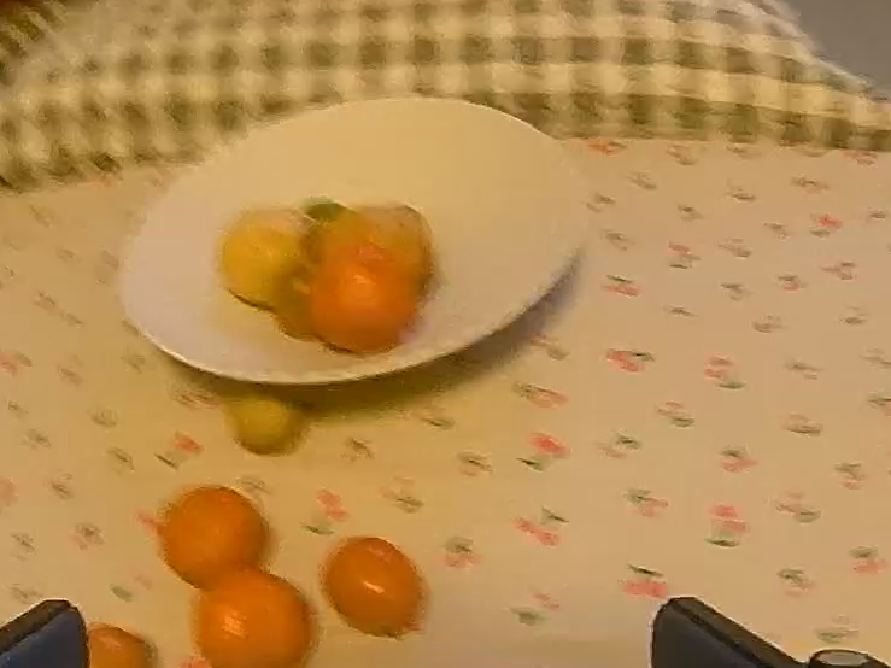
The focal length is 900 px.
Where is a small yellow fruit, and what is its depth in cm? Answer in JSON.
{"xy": [265, 426], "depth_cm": 35.9}
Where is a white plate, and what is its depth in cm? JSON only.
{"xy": [499, 192], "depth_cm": 42.0}
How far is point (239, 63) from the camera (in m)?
0.513
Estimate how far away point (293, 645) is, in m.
0.287
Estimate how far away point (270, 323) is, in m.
0.399
